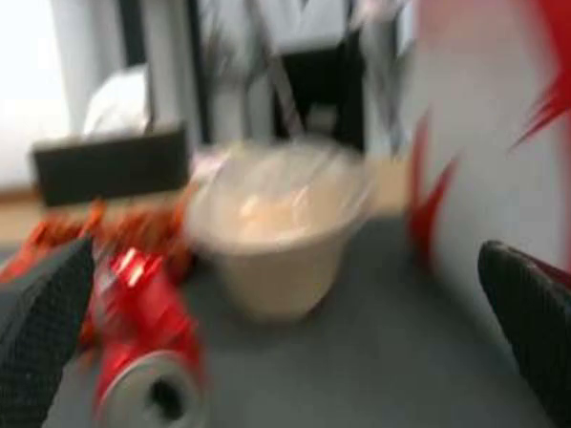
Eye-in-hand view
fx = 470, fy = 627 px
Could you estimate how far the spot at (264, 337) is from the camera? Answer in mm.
I'd estimate 363 millimetres.
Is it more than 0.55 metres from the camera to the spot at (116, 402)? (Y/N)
N
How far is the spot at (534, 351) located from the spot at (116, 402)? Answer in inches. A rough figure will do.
approx 8 inches
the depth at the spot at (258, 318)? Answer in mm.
It's 382 millimetres away.
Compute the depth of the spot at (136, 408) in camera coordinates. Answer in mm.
The spot at (136, 408) sits about 247 millimetres away.
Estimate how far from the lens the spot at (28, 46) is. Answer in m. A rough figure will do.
About 0.76 metres.
